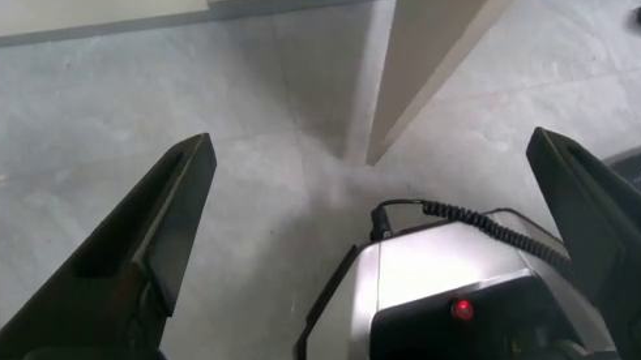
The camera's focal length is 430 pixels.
**Question:** Estimate the distance between the camera and the spot at pixel 214,230.
[A] 80.5 centimetres
[B] 37.5 centimetres
[C] 17.5 centimetres
[D] 8.2 centimetres
**Answer:** [A]

**Question:** depth check: the spot at pixel 81,167 vs the spot at pixel 360,282, which is farther
[A] the spot at pixel 360,282
[B] the spot at pixel 81,167
**Answer:** [B]

**Question:** 34 centimetres — is the spot at pixel 114,136 closer than that to the camera?
[A] No
[B] Yes
**Answer:** [A]

